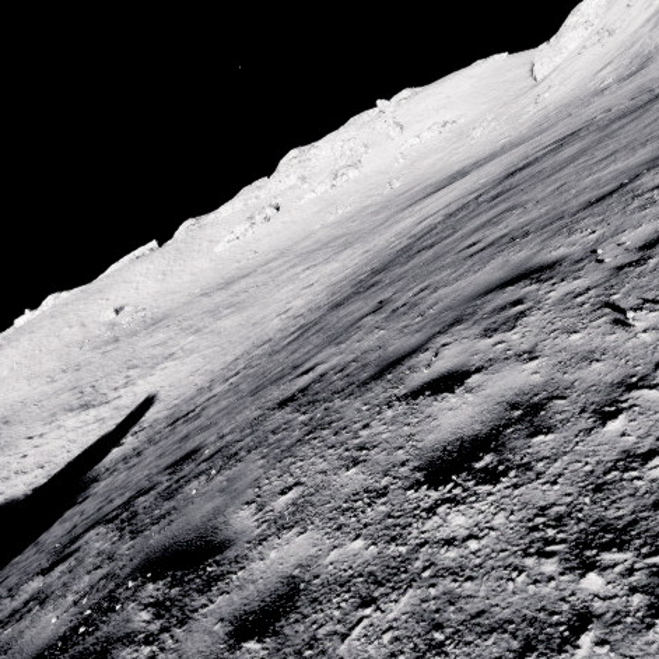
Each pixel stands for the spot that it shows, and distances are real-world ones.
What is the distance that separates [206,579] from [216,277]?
6433cm

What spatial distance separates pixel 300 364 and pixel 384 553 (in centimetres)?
650

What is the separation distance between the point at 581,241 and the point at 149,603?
510 cm

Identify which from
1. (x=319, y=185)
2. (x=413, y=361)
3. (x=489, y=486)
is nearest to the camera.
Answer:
(x=489, y=486)

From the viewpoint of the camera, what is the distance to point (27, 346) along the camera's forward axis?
67653mm

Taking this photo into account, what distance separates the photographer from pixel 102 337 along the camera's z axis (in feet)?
202

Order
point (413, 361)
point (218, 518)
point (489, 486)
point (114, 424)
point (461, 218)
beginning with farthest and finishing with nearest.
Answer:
point (114, 424)
point (461, 218)
point (413, 361)
point (218, 518)
point (489, 486)

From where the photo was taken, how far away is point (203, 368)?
1185 inches

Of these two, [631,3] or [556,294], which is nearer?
[556,294]

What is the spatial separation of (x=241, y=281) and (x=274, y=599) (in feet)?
172

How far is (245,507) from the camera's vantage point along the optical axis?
380 cm

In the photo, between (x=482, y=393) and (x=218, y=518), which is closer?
(x=482, y=393)

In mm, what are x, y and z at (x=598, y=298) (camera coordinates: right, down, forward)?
(2156, -254, 3413)

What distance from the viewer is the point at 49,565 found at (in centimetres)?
672

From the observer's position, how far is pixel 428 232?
16508 millimetres

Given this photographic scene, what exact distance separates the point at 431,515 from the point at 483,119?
6600 centimetres

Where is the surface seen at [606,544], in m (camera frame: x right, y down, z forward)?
(1.08, 0.82, 1.75)

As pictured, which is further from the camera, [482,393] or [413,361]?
[413,361]

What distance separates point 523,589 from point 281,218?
73188 mm

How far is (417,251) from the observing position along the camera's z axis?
548 inches

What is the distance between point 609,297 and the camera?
3.33 meters

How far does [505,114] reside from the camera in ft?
177

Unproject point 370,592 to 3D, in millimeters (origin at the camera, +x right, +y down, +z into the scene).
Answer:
(206, 1234, 2263)
